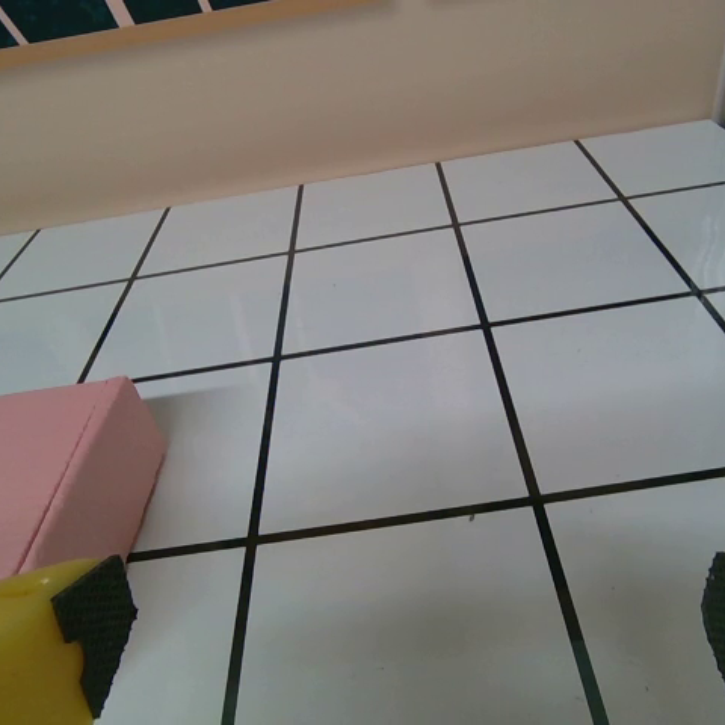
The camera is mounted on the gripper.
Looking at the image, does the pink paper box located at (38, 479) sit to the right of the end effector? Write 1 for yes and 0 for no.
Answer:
0
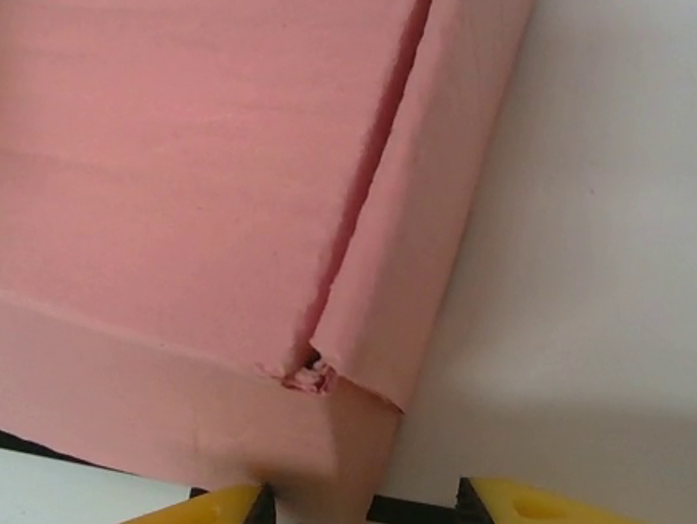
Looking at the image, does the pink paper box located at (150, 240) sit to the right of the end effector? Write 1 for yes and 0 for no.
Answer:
0
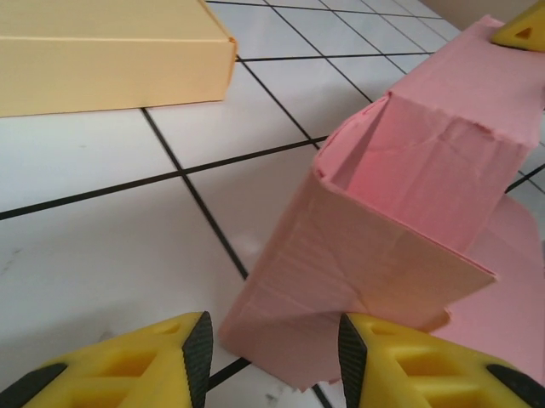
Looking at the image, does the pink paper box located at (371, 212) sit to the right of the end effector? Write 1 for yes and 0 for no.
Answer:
1
